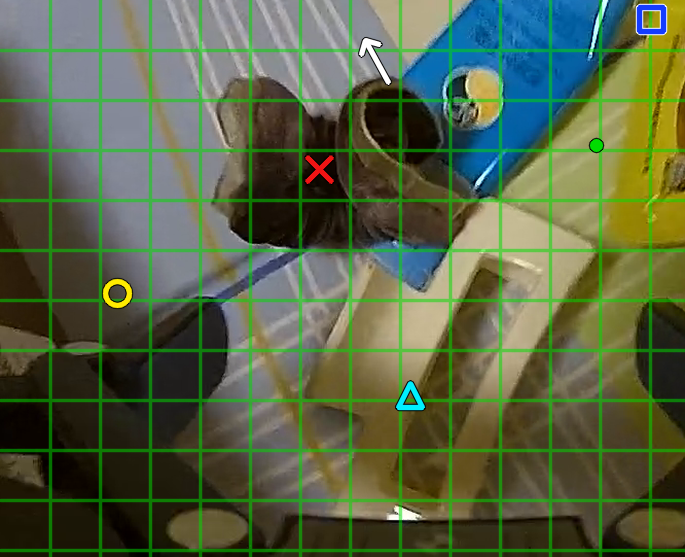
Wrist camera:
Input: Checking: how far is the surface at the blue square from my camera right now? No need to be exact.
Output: The surface at the blue square sits about 199 millimetres away.
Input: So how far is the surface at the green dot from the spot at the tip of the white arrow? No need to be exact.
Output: Roughly 76 millimetres in a straight line.
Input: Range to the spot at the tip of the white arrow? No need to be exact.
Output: The depth is 223 millimetres.
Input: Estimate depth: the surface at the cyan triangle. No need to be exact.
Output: Around 172 millimetres.
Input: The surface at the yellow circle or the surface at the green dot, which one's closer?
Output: The surface at the green dot is nearer.
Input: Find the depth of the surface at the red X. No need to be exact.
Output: Its depth is about 175 millimetres.
